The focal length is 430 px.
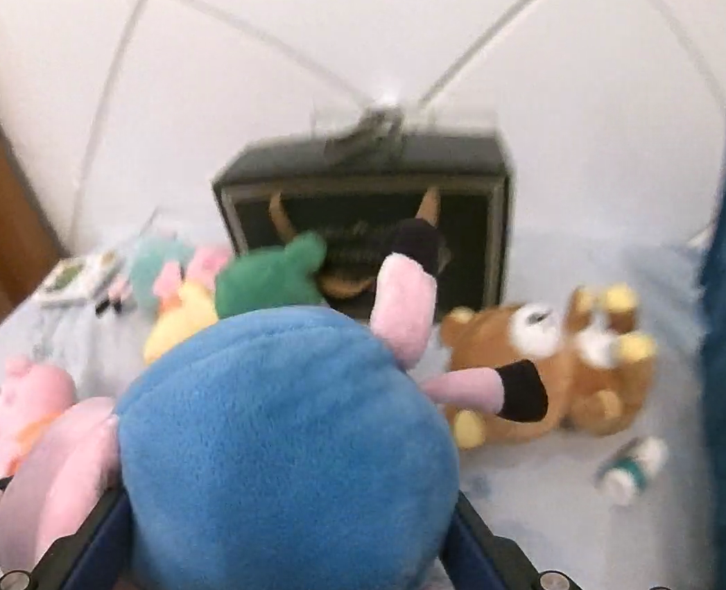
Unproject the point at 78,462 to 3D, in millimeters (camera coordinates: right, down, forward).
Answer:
(-68, 39, 80)

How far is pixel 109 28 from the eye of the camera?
1.540 feet

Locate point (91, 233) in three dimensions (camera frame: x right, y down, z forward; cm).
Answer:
(-53.5, -14.8, 73.8)

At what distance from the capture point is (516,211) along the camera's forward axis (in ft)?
1.890

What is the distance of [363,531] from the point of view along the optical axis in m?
0.077

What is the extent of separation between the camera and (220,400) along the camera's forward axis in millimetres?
78

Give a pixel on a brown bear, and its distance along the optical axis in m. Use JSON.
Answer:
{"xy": [550, 360], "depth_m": 0.279}

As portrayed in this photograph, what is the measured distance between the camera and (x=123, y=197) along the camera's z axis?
26.60 inches

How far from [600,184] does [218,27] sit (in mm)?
545

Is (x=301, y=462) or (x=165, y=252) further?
(x=165, y=252)

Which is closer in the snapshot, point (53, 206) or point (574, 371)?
point (574, 371)

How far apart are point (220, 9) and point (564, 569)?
0.694 meters

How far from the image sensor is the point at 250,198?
15.09 inches

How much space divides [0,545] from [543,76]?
62.1 cm

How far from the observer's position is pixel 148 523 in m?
0.075

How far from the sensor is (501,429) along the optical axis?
288mm

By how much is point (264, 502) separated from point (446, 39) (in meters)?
0.538

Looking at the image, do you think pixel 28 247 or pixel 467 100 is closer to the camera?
pixel 467 100
